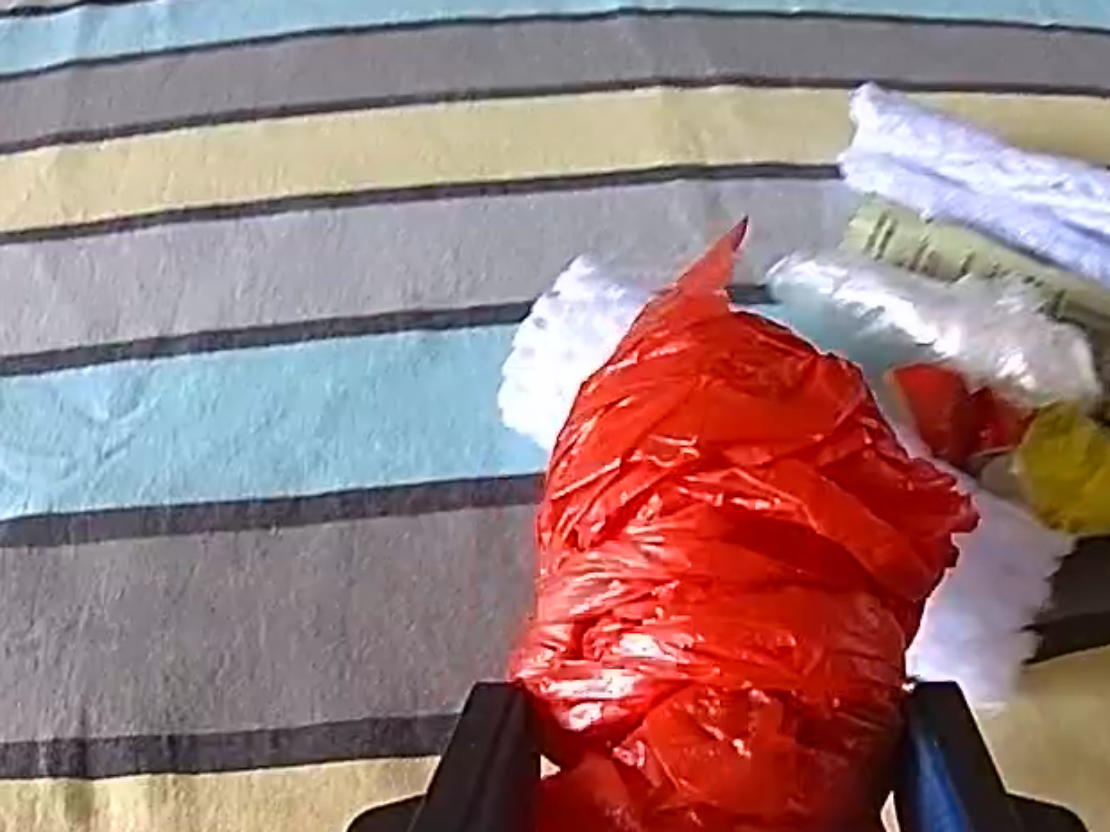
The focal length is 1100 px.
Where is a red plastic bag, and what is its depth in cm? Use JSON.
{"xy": [736, 607], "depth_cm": 10.8}
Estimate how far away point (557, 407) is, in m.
0.195
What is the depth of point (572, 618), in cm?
11.4
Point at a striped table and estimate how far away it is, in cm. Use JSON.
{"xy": [163, 426], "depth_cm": 21.0}
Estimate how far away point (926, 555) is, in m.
0.117
